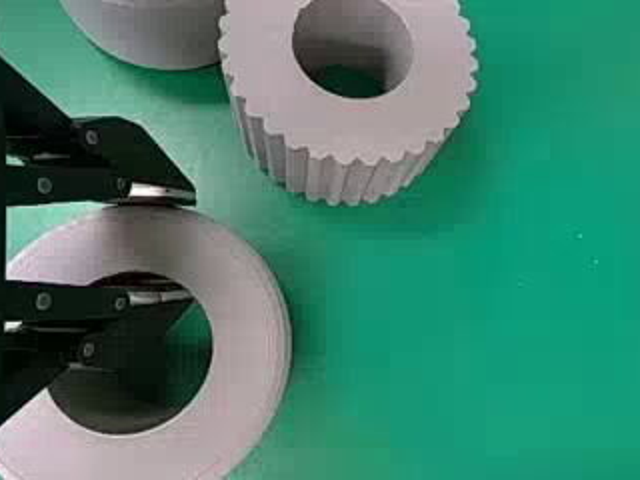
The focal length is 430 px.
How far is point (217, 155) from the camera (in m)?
0.210
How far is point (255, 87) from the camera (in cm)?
16.0
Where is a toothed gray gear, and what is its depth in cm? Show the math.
Position in the image: (343, 147)
Edge pixels: (233, 103), (469, 103)
Span in the image = 469 - 233 = 236 px
Physical span ~ 9.2 cm
Depth = focal length * physical span / span in the image = 430 * 9.2 / 236 = 16.8 cm
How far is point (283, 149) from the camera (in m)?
0.171
